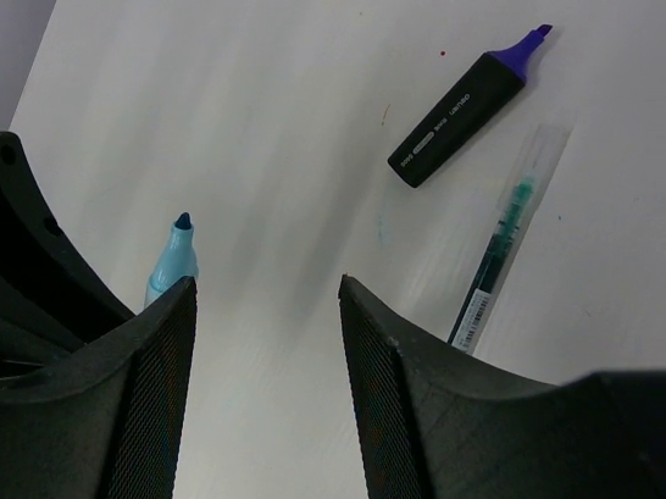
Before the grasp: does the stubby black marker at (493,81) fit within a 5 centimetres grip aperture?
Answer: yes
